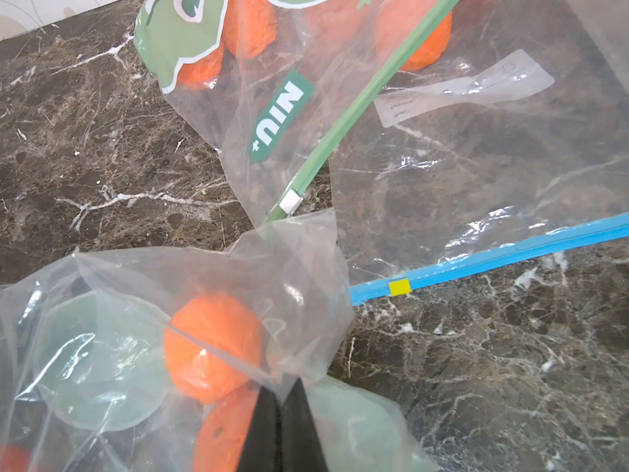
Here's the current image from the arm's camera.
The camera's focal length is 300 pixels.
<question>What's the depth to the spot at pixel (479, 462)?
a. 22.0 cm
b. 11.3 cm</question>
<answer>a</answer>
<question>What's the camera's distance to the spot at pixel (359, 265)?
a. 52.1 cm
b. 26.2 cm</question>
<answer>b</answer>
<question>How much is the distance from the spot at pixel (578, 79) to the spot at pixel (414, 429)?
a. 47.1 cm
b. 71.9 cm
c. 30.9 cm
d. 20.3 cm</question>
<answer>c</answer>
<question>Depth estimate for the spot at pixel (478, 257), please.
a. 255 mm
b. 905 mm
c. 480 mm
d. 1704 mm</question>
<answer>a</answer>
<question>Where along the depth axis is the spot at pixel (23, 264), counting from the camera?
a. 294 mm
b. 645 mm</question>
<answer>a</answer>
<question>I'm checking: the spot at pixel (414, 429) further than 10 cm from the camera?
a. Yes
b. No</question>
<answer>a</answer>
